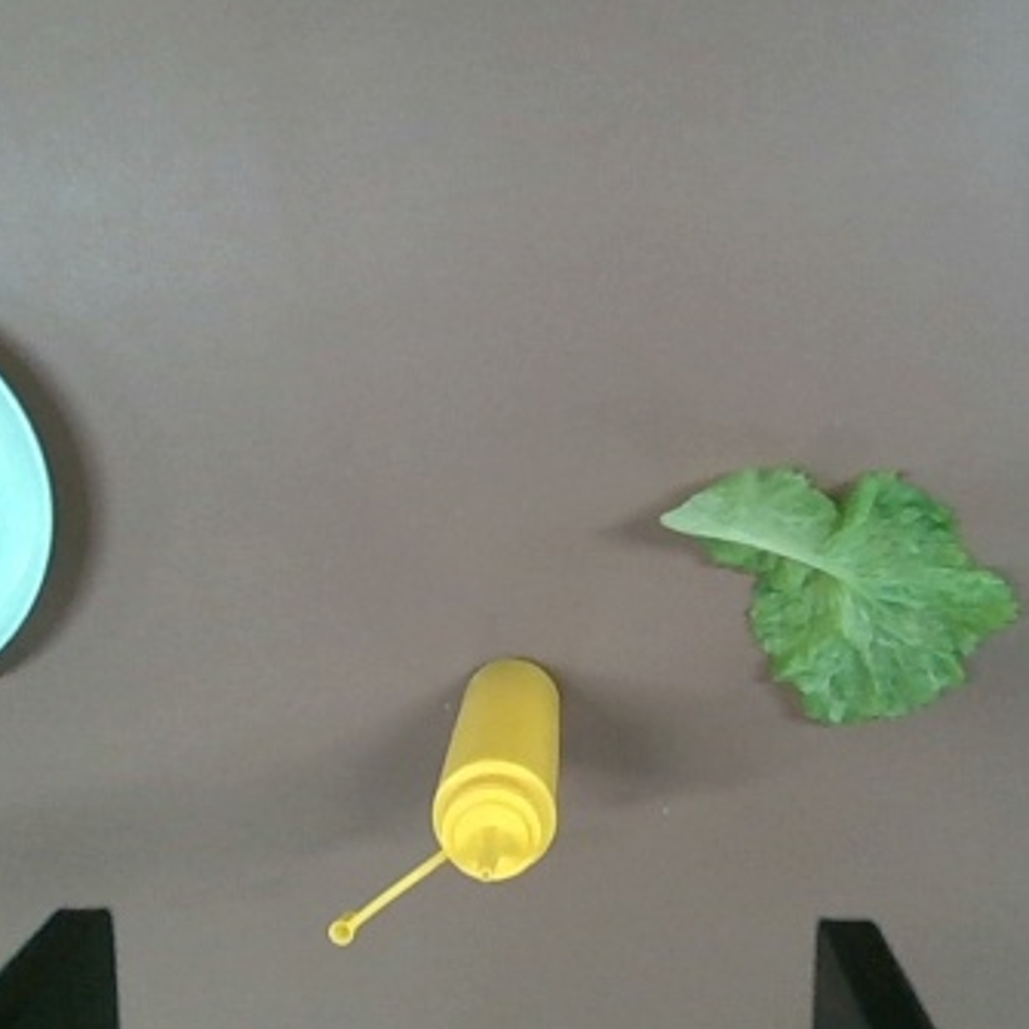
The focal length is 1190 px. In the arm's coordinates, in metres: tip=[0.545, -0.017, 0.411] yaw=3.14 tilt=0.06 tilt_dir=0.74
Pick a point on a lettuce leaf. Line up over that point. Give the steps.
Lettuce leaf: at (855, 588)
Going straight down, the gripper lands at: (560, 501)
Error right in the image ≈ 0.137 m
Error up in the image ≈ -0.040 m
Image right, in the arm's axes = (cos(yaw), sin(yaw)) = (cos(3.14), sin(3.14)) = (-1.000, 0.002)
Image up, in the arm's axes = (-sin(yaw), cos(yaw)) = (-0.002, -1.000)
Move = error right · image right + error up · image up = 0.137 · (-1.000, 0.002) + (-0.040) · (-0.002, -1.000) = (-0.137, 0.040) m
Goal = tip + move = (0.545, -0.017) + (-0.137, 0.040) = (0.408, 0.023) m
Length of the move = √((-0.137)² + 0.040²) = 0.143 m
Lined up to begin with (within 0.02 m)? 0.143 ≥ 0.02, so no
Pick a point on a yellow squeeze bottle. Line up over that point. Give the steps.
Yellow squeeze bottle: at (502, 766)
Going straight down, the gripper lands at: (560, 501)
Error right in the image ≈ -0.020 m
Error up in the image ≈ -0.081 m
Image right, in the arm's axes = (cos(yaw), sin(yaw)) = (cos(3.14), sin(3.14)) = (-1.000, 0.002)
Image up, in the arm's axes = (-sin(yaw), cos(yaw)) = (-0.002, -1.000)
Move = error right · image right + error up · image up = -0.020 · (-1.000, 0.002) + (-0.081) · (-0.002, -1.000) = (0.020, 0.081) m
Goal = tip + move = (0.545, -0.017) + (0.020, 0.081) = (0.565, 0.064) m
Length of the move = √(0.020² + 0.081²) = 0.083 m
Lined up to begin with (within 0.02 m)? 0.083 ≥ 0.02, so no
